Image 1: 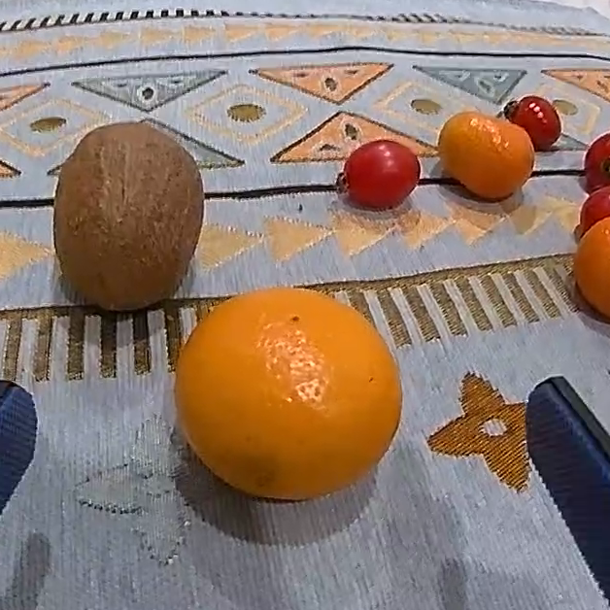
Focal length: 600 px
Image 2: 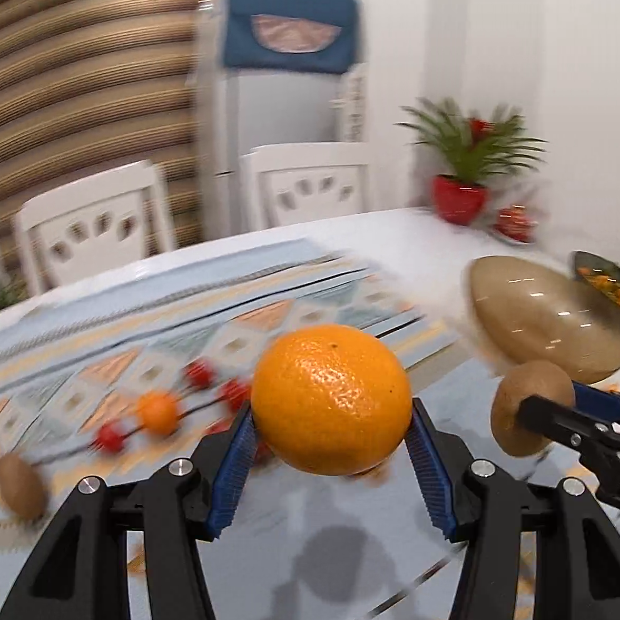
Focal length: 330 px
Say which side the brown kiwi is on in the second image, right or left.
right
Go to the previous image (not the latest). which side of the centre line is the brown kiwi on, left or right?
left
